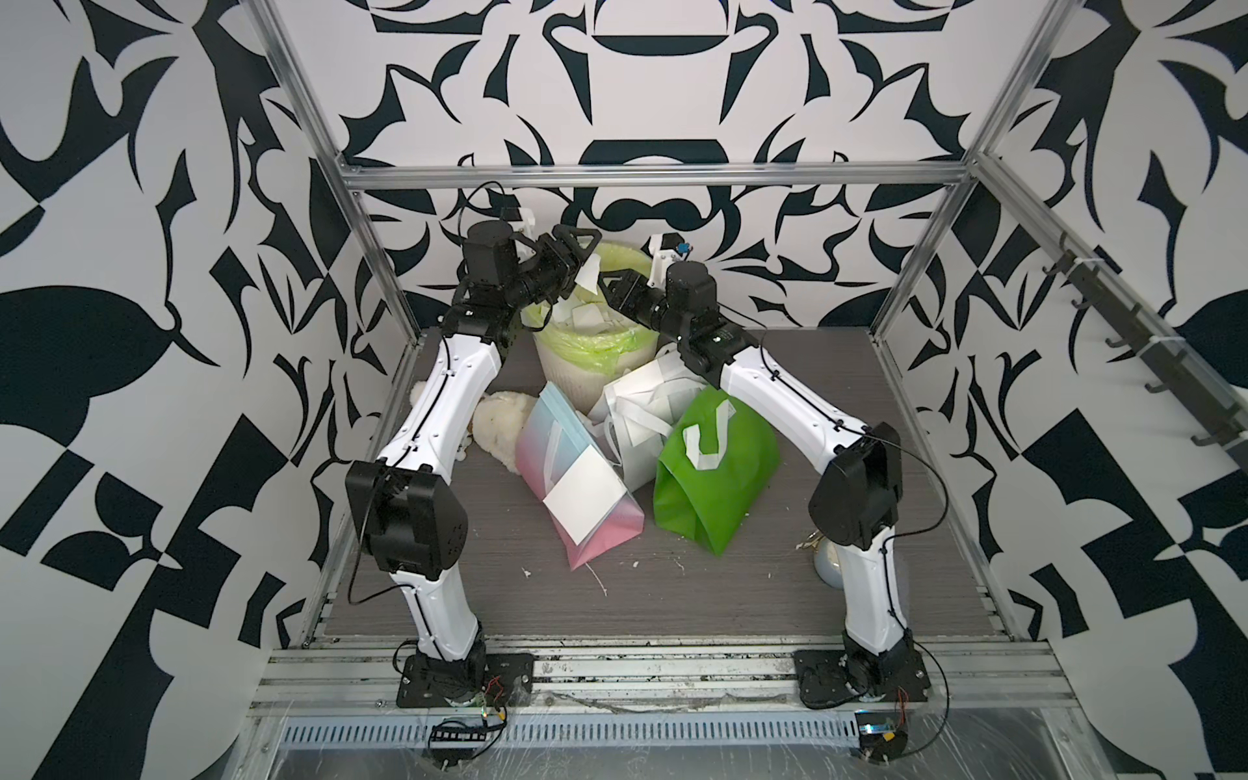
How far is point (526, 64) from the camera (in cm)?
82.6
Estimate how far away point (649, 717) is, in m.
0.722
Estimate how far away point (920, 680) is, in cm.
74.8
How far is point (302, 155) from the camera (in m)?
0.896
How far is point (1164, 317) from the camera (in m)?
0.622
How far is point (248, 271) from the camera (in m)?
0.740
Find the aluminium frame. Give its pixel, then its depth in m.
(1222, 369), 0.562 m
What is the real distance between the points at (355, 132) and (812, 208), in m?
0.909
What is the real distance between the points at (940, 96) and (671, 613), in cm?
101.7
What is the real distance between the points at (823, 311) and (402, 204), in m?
1.008
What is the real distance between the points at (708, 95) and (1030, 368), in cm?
71.9
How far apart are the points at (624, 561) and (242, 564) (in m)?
0.578
